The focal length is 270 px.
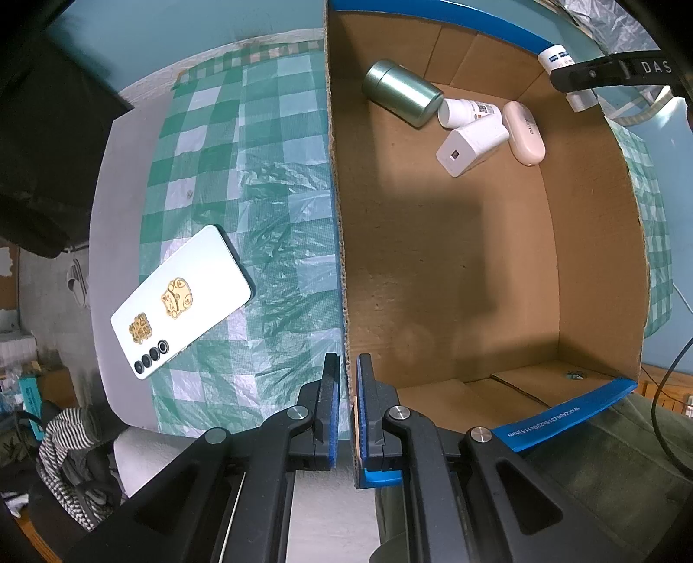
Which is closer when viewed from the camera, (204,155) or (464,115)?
(464,115)

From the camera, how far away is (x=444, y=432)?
73mm

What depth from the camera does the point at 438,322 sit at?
20.5 centimetres

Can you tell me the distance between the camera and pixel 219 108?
0.20 metres

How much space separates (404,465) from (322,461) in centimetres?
2.5

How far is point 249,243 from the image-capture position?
20.4 cm

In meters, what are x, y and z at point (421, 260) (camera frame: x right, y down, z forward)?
(0.061, -0.024, 0.205)

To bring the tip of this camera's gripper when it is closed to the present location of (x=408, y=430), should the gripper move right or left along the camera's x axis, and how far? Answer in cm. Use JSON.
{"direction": "right", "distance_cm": 1.9}

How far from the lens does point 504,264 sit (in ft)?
0.68

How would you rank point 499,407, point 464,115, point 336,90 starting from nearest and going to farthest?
point 499,407 → point 464,115 → point 336,90

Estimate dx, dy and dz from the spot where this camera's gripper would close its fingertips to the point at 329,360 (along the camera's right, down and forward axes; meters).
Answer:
(-0.007, -0.003, -0.013)

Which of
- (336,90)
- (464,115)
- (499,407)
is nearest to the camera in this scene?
(499,407)

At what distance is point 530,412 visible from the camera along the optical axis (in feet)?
0.44

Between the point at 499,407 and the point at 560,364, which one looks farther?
the point at 560,364

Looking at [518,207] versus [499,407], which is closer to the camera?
[499,407]

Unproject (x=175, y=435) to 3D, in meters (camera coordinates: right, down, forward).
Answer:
(-0.175, 0.149, 0.202)

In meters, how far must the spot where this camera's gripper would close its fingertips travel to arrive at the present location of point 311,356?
0.08

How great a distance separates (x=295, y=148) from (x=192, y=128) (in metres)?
0.12

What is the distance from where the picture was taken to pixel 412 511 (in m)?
0.05

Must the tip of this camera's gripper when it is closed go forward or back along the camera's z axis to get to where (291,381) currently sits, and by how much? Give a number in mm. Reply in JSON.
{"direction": "forward", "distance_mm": 74}

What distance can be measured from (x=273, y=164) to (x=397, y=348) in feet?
0.61

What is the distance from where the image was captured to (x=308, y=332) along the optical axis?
0.672 ft

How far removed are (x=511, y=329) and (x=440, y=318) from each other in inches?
2.95

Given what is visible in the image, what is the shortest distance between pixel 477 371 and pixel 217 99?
373 mm

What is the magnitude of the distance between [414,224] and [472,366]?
131mm

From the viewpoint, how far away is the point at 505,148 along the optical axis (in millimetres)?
206

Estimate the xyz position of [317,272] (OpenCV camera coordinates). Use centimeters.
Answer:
(-2.1, -1.4, 20.5)
